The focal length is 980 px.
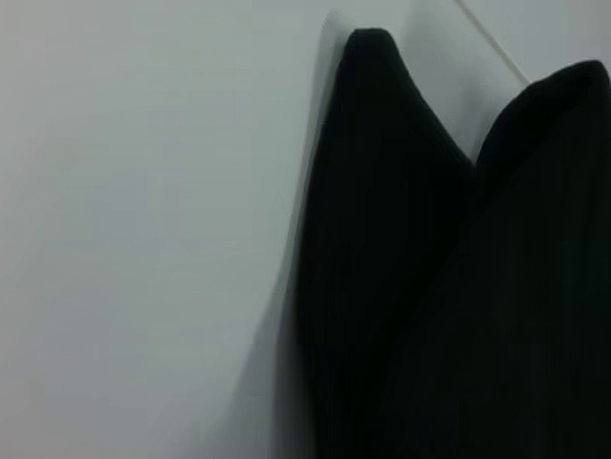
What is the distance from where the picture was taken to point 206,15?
9.09 inches

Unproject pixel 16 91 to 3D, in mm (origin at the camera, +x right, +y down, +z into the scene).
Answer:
(-53, -26, 180)

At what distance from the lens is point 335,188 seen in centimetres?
24.6

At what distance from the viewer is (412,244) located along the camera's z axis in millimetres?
265

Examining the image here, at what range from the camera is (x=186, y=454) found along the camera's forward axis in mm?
185

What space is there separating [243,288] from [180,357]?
26mm

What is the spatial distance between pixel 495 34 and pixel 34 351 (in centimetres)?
23.6

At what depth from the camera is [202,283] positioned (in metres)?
0.20

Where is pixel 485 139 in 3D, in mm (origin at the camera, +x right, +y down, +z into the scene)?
(58, -29, 322)

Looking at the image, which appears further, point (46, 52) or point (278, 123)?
point (278, 123)

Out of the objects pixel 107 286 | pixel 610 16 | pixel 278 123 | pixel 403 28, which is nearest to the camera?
pixel 107 286

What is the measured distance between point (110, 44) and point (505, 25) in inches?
7.80

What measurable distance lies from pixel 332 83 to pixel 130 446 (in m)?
0.12

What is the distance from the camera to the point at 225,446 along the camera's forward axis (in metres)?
0.19

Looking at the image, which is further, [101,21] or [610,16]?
[610,16]

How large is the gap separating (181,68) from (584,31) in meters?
0.26

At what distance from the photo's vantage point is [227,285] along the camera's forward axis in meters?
0.21

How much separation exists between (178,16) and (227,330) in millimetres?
73

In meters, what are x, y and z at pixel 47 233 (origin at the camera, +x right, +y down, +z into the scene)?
(-0.046, 0.001, 0.175)

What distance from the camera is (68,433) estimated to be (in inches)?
6.52

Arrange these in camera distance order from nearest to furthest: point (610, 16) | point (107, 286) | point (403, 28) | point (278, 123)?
point (107, 286), point (278, 123), point (403, 28), point (610, 16)

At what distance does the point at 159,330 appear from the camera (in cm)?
18.9

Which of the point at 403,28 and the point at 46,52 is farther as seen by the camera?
the point at 403,28
